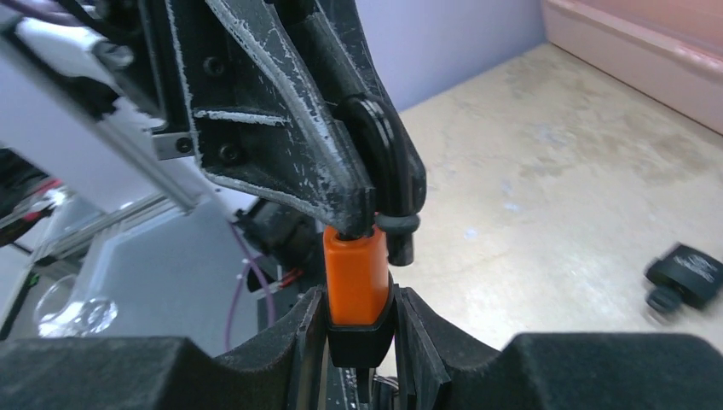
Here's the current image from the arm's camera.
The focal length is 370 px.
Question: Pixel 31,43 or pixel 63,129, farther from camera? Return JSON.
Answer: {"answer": "pixel 63,129"}

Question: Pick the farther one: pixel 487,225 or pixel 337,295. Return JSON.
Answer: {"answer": "pixel 487,225"}

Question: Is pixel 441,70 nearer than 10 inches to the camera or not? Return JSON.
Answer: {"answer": false}

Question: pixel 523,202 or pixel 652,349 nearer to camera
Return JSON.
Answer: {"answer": "pixel 652,349"}

